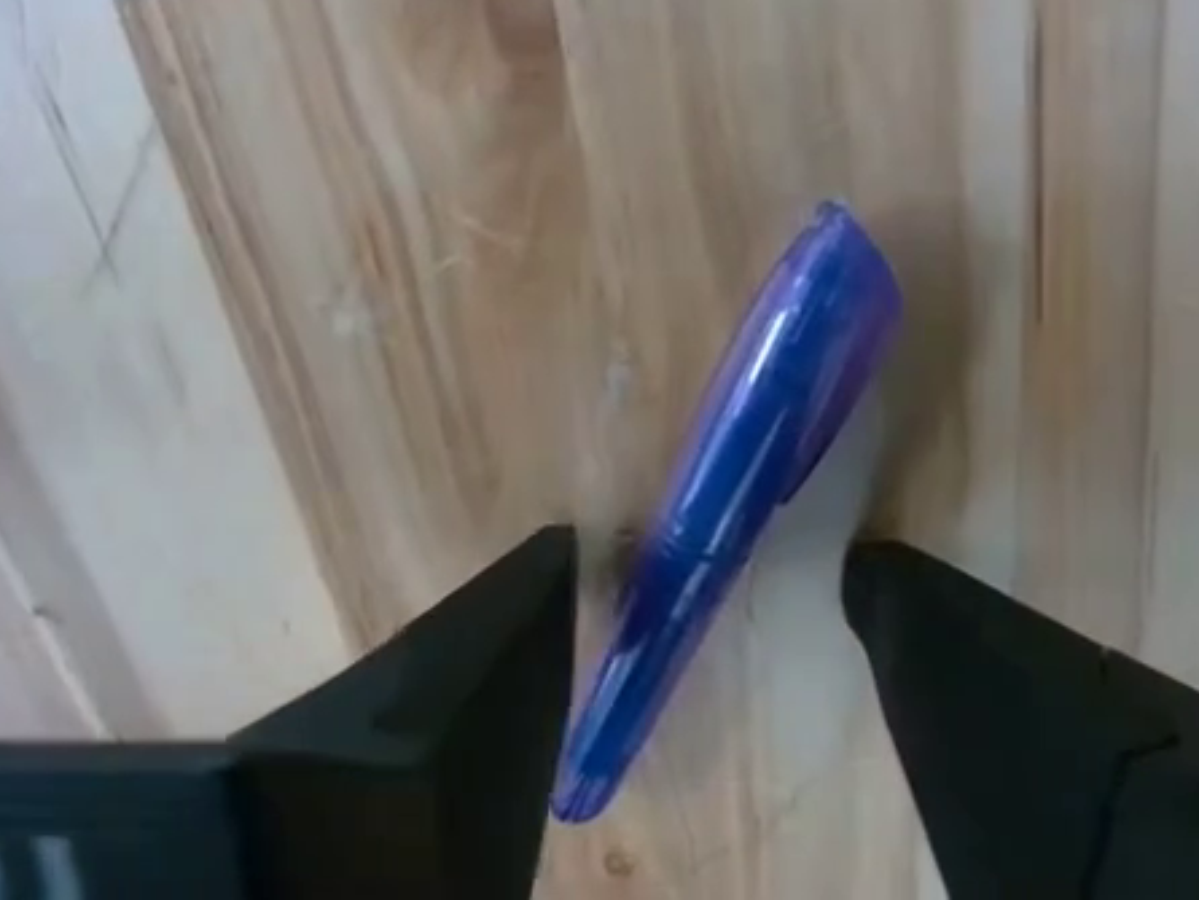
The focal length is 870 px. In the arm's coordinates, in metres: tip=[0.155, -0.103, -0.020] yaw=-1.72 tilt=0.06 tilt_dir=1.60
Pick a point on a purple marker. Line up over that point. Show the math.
Purple marker: at (721, 514)
Where the gripper would land: (742, 575)
Offset right in the image: about -0.003 m
Offset up in the image: about 0.017 m
Image right, in the arm's axes = (cos(yaw), sin(yaw)) = (cos(-1.72), sin(-1.72)) = (-0.149, -0.989)
Image up, in the arm's axes = (-sin(yaw), cos(yaw)) = (0.989, -0.149)
Move = offset right * image right + offset up * image up = -0.003 * (-0.149, -0.989) + 0.017 * (0.989, -0.149) = (0.017, 0.000) m
Goal = tip + move = (0.155, -0.103) + (0.017, 0.000) = (0.172, -0.103) m
Length of the move = sqrt(0.017^2 + 0.000^2) = 0.017 m
Lined up before the move (within 0.02 m)? 0.017 < 0.02, so yes
